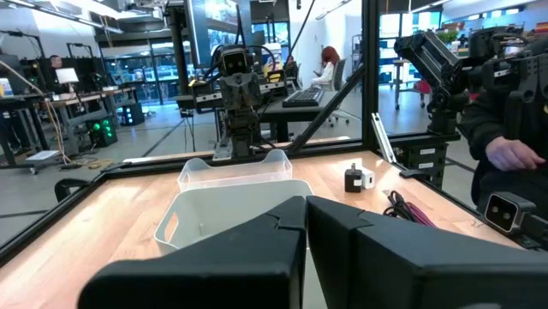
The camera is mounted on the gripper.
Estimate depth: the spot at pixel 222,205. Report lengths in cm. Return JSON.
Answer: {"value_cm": 43.5}
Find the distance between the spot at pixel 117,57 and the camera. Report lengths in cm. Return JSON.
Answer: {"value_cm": 422.2}
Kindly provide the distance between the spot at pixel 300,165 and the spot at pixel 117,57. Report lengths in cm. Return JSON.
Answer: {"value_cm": 456.9}
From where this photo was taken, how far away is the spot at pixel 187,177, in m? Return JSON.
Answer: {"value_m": 0.533}
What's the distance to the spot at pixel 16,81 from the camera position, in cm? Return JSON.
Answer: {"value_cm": 331.5}
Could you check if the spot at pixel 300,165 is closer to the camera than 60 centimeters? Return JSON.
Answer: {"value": false}
